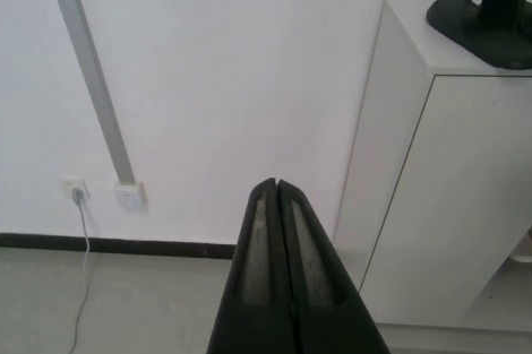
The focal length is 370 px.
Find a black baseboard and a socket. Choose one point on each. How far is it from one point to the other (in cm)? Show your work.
Black baseboard: pixel (178, 249), depth ~ 104.3 cm
Socket: pixel (130, 197), depth ~ 89.1 cm
Gap across the image ~ 16.7 cm
Depth gap = 104.3 - 89.1 = 15.2 cm
Total distance = sqrt(gap across the image**2 + depth gap**2) = sqrt(16.7**2 + 15.2**2) = 22.6 cm
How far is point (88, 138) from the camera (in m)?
0.813
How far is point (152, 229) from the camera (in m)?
1.003
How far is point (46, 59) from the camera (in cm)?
69.9
